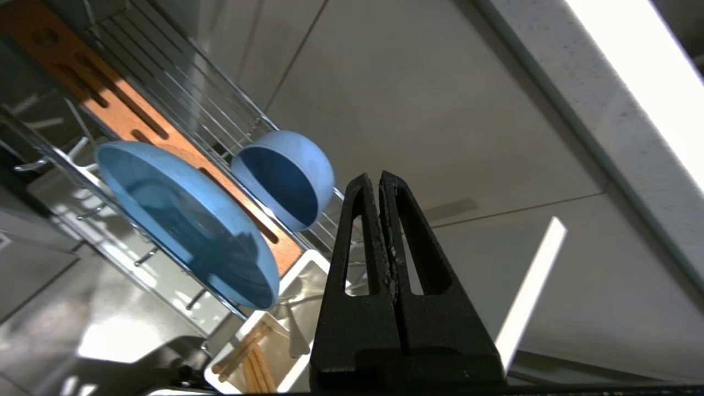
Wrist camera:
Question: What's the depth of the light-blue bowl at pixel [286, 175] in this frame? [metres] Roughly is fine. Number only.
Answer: 0.40

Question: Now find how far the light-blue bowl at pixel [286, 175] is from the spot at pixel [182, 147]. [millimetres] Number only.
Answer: 108

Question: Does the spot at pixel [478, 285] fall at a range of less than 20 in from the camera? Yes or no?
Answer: Yes.

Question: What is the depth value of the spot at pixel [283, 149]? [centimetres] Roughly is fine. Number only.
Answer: 36

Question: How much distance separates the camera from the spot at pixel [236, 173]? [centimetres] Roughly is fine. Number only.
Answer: 39

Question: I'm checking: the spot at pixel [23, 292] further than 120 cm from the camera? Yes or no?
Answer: No.

